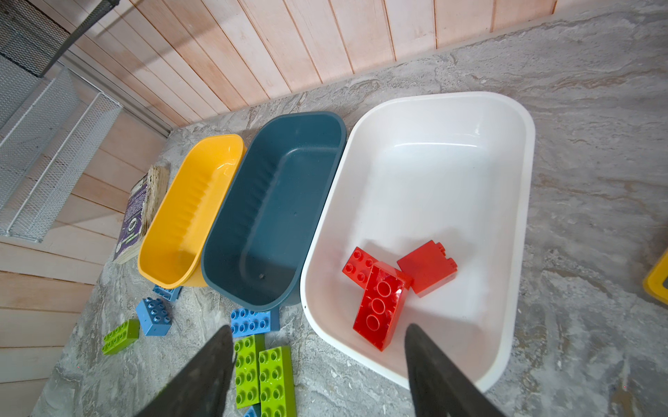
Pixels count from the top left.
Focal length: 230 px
The smaller red lego at (425, 264) stays put while the blue brick at (151, 313) is moved to it. Is that move closer to the camera or farther from the camera?
Closer
In the camera image, which side of the white container at (432, 177) is the hand on: right or left?
Left
What horizontal direction, left or right, takes the white container at (432, 177) to the blue brick at (151, 313) in this picture?
Left
can you tell me if the blue brick at (151, 313) is down or up from the white container at (432, 177) in the picture?
Down
what's the camera-frame offset from the white container at (432, 177) to the smaller red lego at (425, 264) (left/right, up/down, forward/back)?
4 centimeters left / 8 centimeters down / 6 centimeters back
